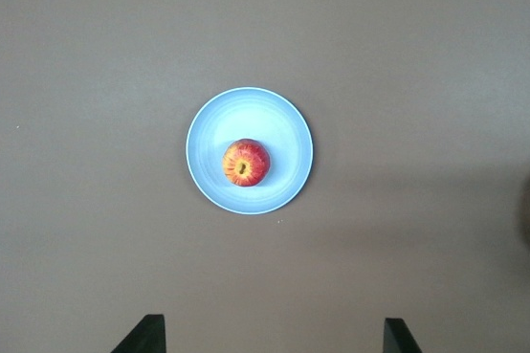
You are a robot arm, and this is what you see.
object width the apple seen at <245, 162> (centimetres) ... 7.1
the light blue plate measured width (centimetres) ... 20.1
